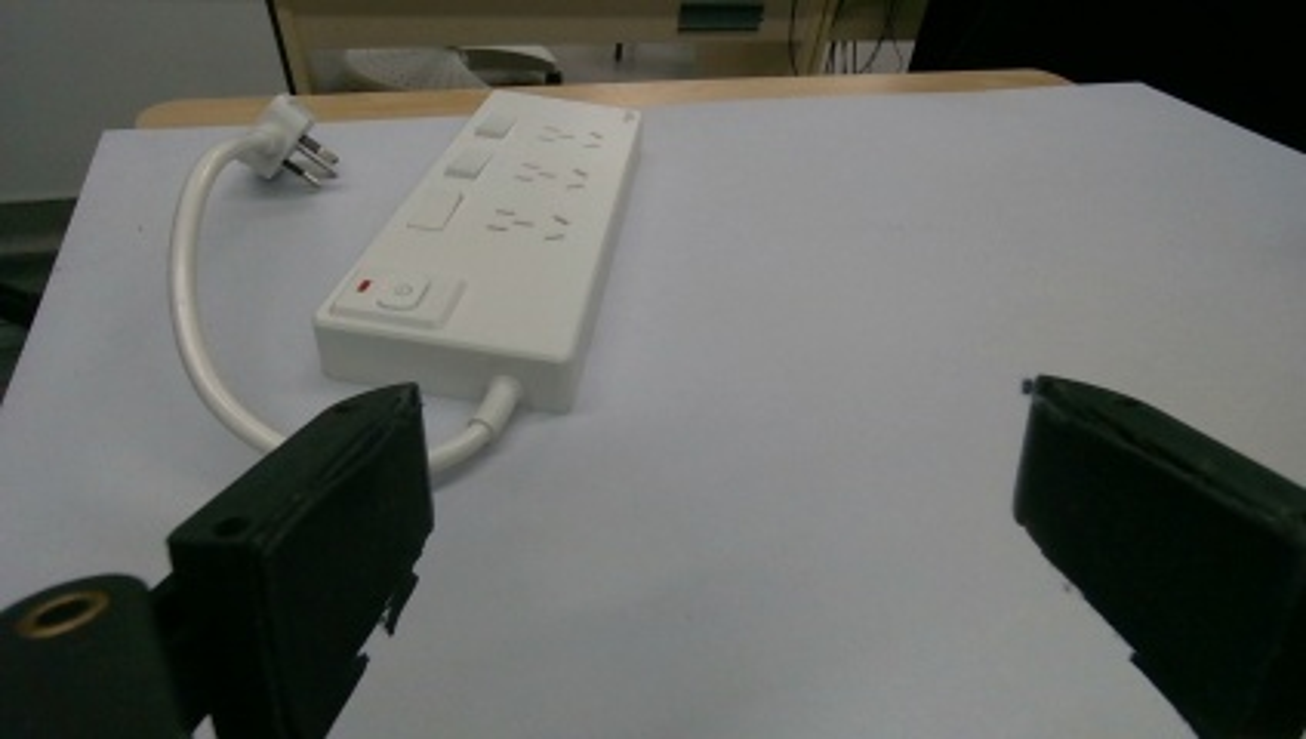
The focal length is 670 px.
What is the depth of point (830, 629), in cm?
18.3
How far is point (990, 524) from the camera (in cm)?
21.6
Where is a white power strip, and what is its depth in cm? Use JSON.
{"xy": [460, 306], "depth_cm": 23.1}
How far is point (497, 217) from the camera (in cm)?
27.4
